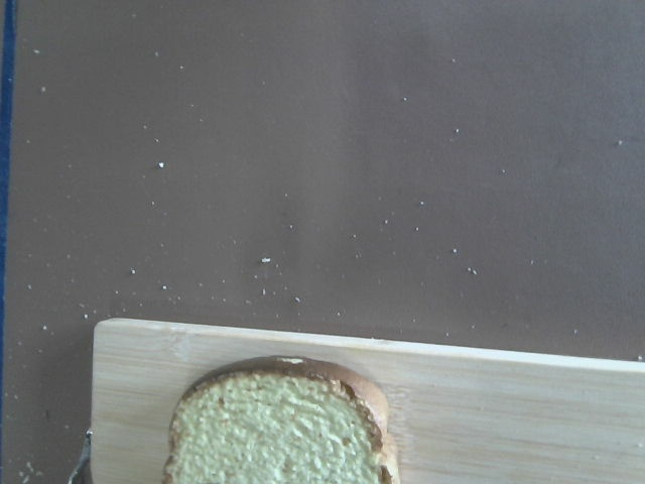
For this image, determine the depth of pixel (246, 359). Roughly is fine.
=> It's 23 cm away.
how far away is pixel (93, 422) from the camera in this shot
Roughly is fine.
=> I'd say 25 cm.
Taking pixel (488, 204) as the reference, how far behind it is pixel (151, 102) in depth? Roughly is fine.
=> I'd say 4 cm.
